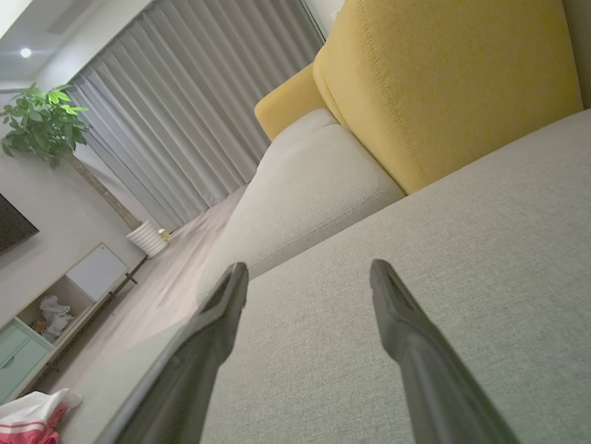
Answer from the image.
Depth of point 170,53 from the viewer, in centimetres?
351.6

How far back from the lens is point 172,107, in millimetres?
3740

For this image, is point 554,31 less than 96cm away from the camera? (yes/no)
Yes

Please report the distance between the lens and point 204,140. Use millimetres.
3878

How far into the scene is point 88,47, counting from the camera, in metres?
3.446

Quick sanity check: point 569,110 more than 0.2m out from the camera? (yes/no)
Yes

